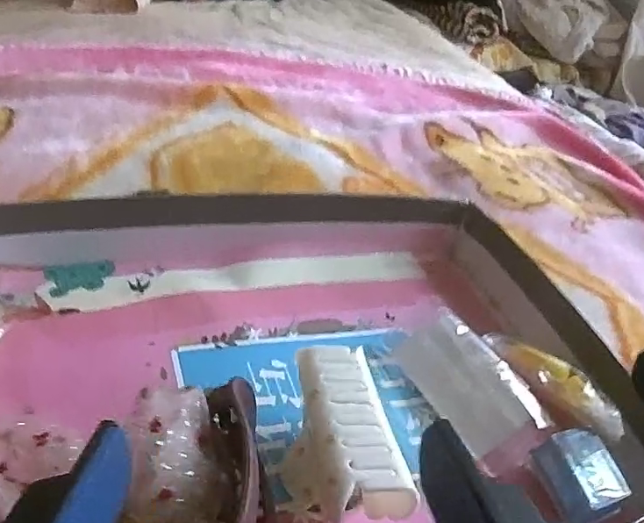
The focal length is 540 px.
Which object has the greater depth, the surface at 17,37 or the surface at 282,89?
the surface at 17,37

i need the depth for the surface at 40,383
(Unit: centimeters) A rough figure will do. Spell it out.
twenty centimetres

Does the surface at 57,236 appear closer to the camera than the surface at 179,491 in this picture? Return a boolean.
false

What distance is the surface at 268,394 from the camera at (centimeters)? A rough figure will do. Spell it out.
twenty-two centimetres

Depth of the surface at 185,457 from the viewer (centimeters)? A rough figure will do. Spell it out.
fifteen centimetres

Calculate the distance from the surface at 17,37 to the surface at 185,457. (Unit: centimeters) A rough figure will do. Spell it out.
seventy-four centimetres

